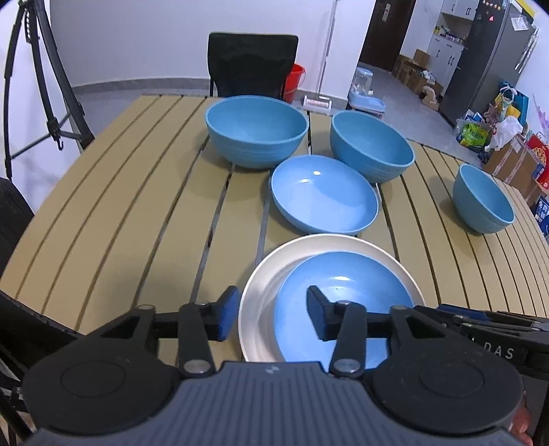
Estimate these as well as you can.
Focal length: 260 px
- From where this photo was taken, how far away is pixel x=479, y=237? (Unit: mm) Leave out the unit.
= 362
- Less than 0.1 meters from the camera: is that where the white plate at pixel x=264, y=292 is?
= no
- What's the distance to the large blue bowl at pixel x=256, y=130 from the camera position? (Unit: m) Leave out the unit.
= 0.404
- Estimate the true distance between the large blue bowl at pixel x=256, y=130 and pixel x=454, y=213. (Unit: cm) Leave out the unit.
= 38.6
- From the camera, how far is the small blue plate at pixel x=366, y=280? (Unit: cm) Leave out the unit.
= 25.4
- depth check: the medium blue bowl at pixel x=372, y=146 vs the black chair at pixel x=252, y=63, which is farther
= black chair
